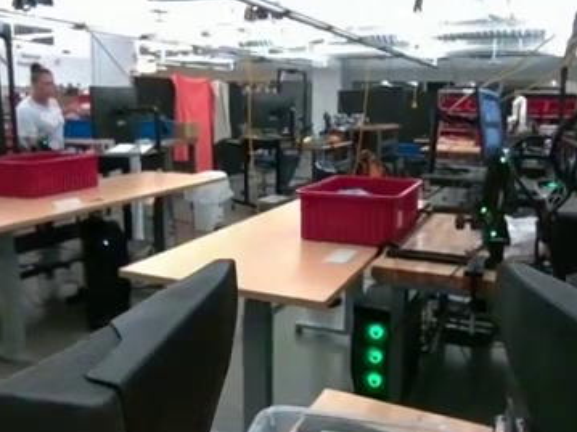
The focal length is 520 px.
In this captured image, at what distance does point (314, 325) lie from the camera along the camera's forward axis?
11.419 feet

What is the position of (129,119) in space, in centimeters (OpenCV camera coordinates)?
(-139.4, -85.3, 466.4)

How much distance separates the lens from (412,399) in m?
2.391

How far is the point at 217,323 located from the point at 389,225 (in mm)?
2027

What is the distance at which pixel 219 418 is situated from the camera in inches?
97.19

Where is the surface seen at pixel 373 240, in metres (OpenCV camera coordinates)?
(0.349, 0.097, 2.105)

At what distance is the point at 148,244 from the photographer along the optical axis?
412.1 centimetres

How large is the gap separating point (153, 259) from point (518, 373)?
1964 mm

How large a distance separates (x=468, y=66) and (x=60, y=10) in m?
4.351

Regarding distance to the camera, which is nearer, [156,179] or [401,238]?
[401,238]

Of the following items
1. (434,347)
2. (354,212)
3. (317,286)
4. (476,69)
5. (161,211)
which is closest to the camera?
(317,286)

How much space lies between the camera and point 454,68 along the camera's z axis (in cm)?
549.2

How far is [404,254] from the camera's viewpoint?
2000 millimetres

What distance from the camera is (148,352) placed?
0.225 ft

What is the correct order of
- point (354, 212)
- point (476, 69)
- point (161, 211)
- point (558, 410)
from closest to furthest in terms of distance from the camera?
point (558, 410) → point (354, 212) → point (161, 211) → point (476, 69)

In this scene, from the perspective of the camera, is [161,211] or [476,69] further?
[476,69]

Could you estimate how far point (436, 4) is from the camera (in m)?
5.304

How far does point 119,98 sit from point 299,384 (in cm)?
305.6

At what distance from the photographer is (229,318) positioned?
101 millimetres

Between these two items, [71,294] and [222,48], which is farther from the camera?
[222,48]

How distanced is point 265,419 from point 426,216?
2.021m

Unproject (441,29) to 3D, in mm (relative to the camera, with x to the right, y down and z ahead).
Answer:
(1630, -1988, 5373)

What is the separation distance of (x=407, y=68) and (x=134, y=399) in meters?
5.982
